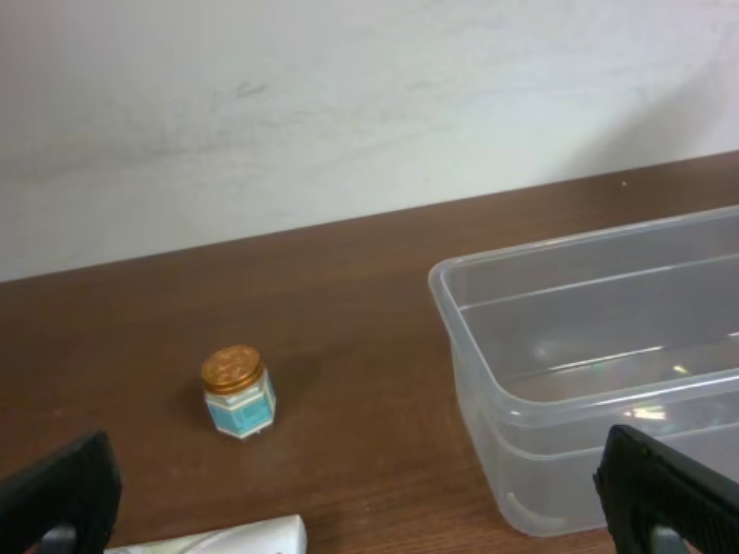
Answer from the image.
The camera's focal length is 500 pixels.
A card covers exactly one half of the image, left or right. Which half must it be if the jar is hidden?
left
The jar never gets reached by a sideways scan starting at the image centre if the scan goes which way, left or right?
right
Is the container seen at (x=664, y=325) more or less of a hazard to an arm working on the right side of the view than to one on the left?
more
In a left-to-right scan of the image, is the container seen at (x=664, y=325) met before or after the midpoint?
after
